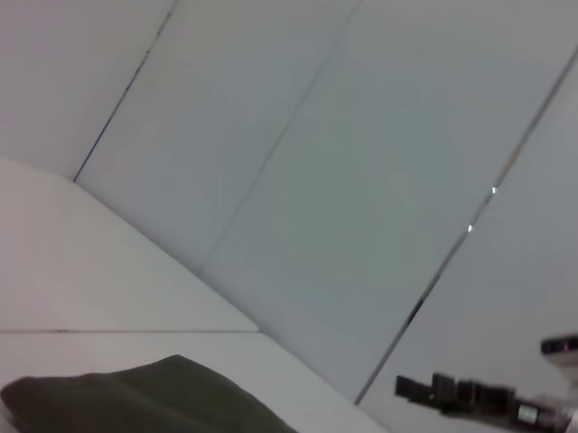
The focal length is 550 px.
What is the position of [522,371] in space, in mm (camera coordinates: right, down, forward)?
(350, 221, 810)

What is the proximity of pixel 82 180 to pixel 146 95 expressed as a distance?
23.5cm

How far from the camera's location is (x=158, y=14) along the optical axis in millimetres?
1155

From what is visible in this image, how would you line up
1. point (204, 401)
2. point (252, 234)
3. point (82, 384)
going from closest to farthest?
point (82, 384) → point (204, 401) → point (252, 234)

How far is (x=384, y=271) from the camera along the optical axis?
917 millimetres

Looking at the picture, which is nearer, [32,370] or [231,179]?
[32,370]

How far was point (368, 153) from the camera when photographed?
960mm

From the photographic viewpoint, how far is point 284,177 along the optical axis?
101.9cm

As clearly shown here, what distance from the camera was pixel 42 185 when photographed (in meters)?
1.029

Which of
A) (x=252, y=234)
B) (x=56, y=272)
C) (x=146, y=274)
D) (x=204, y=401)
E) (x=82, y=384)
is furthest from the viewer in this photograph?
(x=252, y=234)

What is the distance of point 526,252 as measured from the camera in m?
0.838

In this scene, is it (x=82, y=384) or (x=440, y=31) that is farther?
(x=440, y=31)

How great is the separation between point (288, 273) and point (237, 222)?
0.147m

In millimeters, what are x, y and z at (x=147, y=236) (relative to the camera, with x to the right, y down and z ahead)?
(-275, 34, 1125)

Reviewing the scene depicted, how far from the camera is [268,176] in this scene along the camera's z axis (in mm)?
1033

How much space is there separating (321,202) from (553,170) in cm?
37.1

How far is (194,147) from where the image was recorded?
111.1cm

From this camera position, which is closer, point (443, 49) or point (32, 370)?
point (32, 370)

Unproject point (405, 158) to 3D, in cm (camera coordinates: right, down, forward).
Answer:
(20.7, -10.5, 93.3)

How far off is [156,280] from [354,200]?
360 mm

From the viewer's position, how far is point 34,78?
3.367ft

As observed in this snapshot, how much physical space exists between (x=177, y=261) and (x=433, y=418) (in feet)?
1.789

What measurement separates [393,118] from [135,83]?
0.572 metres
